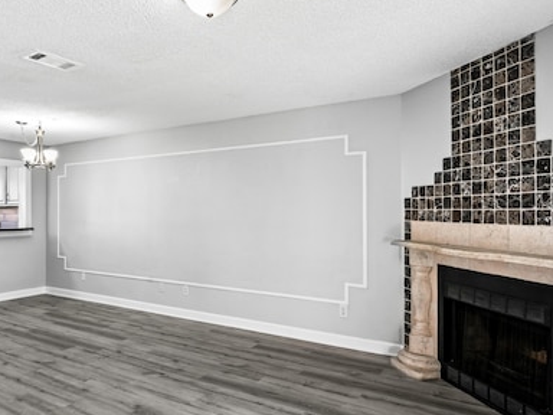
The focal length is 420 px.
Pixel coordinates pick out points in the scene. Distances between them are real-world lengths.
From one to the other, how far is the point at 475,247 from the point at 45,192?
6.35m

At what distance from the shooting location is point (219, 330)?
479 cm

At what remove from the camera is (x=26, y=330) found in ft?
15.0

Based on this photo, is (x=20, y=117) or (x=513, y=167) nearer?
(x=513, y=167)

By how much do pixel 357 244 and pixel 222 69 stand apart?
215cm

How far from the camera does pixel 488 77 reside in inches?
124

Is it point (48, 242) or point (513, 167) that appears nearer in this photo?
point (513, 167)

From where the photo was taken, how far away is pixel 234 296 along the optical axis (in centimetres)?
497

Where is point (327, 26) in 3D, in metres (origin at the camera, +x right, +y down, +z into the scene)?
(0.30, -1.10, 2.60)

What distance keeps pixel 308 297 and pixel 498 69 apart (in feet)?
8.79

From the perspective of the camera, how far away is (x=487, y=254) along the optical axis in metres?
2.85

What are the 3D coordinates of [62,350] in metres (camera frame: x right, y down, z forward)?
(-2.12, 1.41, 3.96)

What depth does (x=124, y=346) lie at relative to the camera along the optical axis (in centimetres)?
415

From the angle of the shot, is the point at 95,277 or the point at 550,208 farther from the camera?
the point at 95,277

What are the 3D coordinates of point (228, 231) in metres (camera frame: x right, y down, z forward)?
(-0.60, 0.29, 5.01)

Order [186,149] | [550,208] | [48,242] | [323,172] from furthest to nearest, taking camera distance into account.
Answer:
[48,242], [186,149], [323,172], [550,208]

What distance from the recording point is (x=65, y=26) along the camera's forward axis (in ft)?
7.90

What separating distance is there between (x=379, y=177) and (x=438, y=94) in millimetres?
921

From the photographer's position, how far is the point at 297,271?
4586 millimetres

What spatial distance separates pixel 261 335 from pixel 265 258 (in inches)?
33.2

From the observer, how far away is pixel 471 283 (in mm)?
3299

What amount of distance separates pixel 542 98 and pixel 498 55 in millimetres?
490

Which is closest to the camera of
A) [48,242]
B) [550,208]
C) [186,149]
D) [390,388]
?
[550,208]
